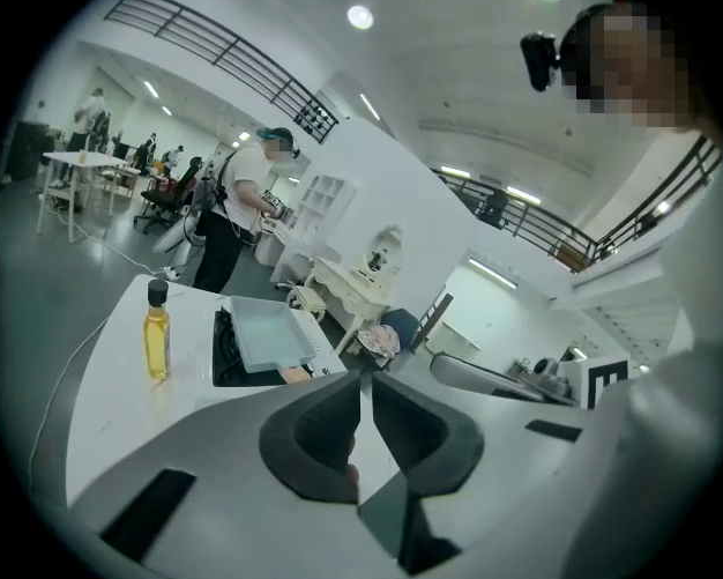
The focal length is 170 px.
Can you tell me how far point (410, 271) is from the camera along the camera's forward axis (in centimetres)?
193.8

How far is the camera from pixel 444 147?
5121mm

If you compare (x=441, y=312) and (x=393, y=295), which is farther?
(x=441, y=312)

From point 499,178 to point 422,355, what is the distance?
6.717 m

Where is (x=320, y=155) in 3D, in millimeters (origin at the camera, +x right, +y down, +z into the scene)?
(-935, -3003, 3295)

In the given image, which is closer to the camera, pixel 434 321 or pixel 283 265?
pixel 283 265

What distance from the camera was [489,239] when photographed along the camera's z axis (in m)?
2.885

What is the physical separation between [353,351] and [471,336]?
3157mm

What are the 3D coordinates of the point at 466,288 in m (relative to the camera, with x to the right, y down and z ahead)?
(2.539, -0.026, 3.851)

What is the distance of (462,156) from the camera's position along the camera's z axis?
4981 millimetres

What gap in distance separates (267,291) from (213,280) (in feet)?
3.982

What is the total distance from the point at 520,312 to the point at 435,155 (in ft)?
21.902

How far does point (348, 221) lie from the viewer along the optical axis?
254.5cm

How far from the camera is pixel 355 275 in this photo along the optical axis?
2.149 meters

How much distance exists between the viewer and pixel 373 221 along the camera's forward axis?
230.1 cm

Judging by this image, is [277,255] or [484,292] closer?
[277,255]

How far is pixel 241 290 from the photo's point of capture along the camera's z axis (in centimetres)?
193.3

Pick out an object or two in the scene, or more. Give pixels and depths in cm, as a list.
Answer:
- pan [267,336]: 37.2 cm
